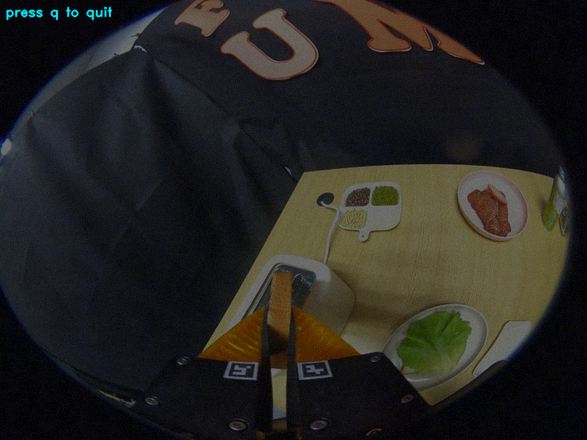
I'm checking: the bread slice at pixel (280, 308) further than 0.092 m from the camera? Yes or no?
yes

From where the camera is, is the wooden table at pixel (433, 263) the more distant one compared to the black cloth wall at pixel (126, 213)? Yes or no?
no

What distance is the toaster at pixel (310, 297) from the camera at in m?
Around 0.239 m.

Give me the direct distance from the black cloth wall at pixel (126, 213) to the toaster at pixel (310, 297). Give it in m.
It comes to 0.821 m.

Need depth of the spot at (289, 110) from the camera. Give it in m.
Maybe 0.673 m.

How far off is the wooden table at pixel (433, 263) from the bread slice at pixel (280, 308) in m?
Just about 0.344 m.

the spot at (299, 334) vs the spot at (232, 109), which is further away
The spot at (232, 109), by depth.

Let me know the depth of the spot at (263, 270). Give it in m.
I'd estimate 0.319 m.

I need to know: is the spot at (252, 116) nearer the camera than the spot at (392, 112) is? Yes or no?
no

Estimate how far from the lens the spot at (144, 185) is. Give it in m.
It's roughly 0.672 m from the lens.

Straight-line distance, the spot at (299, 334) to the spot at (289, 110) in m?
Somewhere around 0.804 m.

